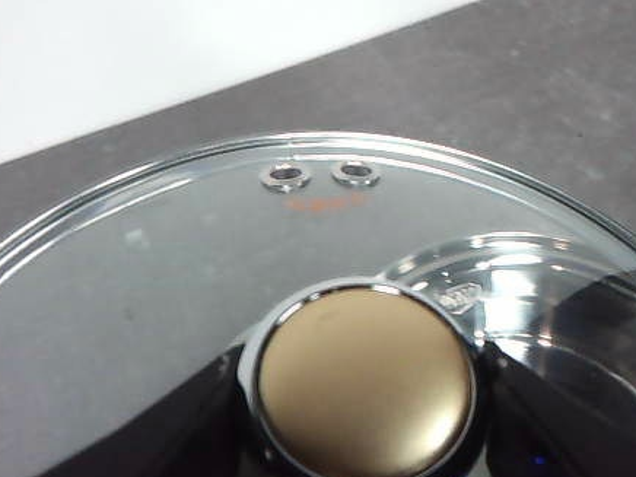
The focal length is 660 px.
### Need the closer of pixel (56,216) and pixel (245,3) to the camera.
pixel (56,216)

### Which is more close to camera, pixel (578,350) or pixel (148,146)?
pixel (578,350)

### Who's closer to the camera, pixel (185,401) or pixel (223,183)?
pixel (185,401)

